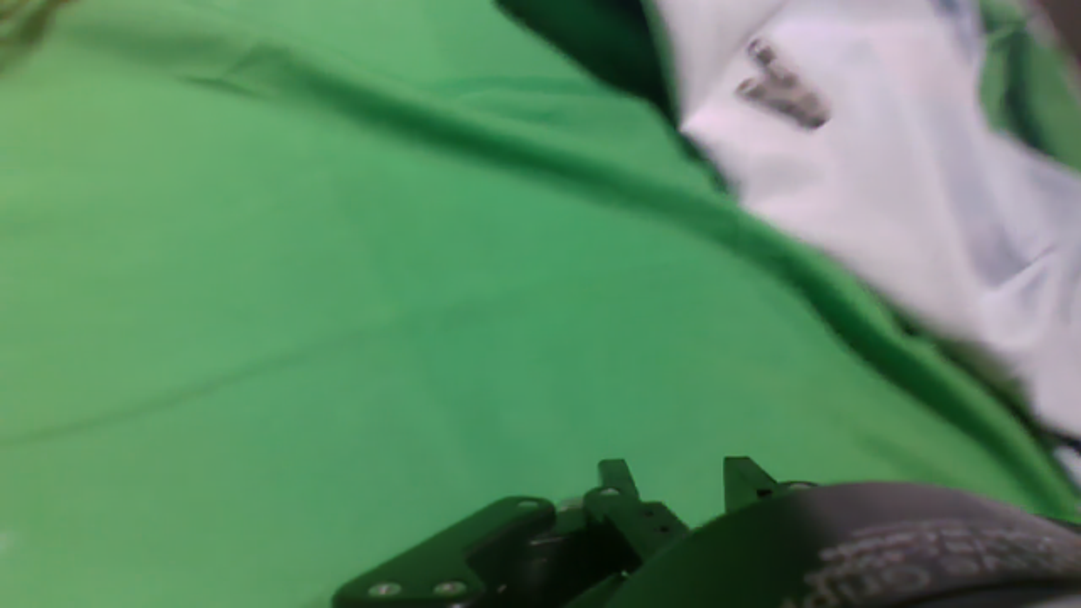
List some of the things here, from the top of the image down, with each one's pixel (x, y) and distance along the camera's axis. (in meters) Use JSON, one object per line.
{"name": "green cloth", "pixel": [1031, 92], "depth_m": 0.577}
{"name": "white cloth", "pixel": [966, 230], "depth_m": 0.402}
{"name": "green cloth", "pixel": [293, 294], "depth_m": 0.247}

